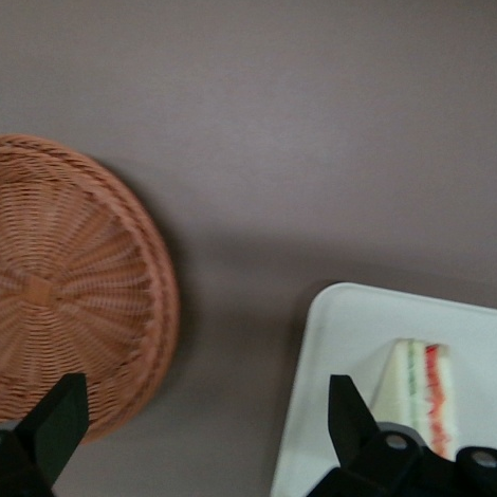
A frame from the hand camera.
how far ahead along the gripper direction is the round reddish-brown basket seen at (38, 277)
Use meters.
0.245 meters

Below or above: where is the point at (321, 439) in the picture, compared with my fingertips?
below

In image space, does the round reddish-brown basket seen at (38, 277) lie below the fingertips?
no

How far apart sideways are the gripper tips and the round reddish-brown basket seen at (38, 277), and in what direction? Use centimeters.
18.9 centimeters to the left

